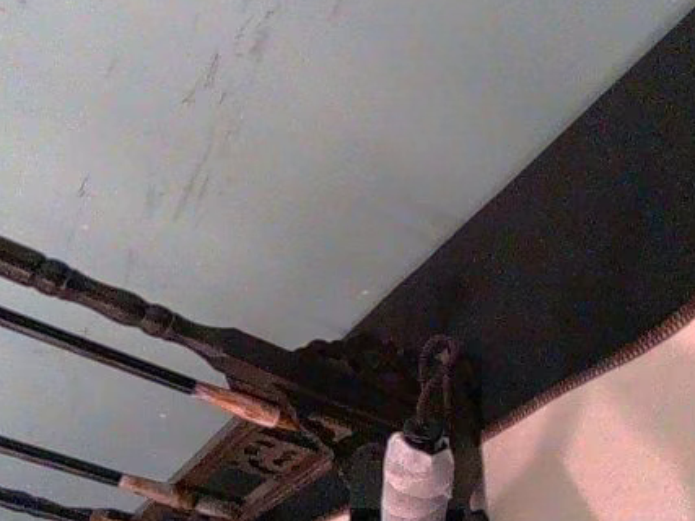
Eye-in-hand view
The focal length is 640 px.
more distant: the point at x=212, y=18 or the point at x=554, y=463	the point at x=212, y=18
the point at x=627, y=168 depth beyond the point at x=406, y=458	16 cm
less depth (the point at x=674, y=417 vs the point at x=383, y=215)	the point at x=674, y=417
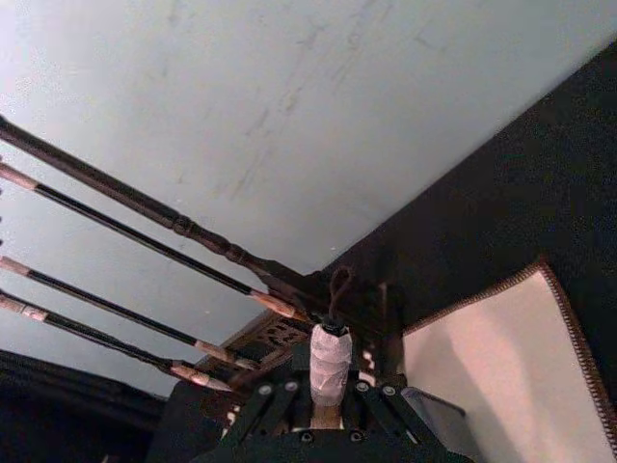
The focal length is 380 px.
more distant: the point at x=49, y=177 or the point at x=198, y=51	the point at x=49, y=177
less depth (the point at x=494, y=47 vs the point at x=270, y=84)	the point at x=494, y=47
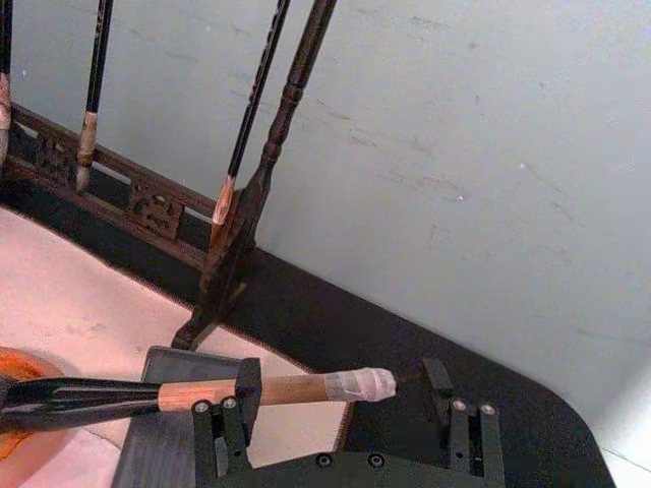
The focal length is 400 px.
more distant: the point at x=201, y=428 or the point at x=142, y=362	the point at x=142, y=362
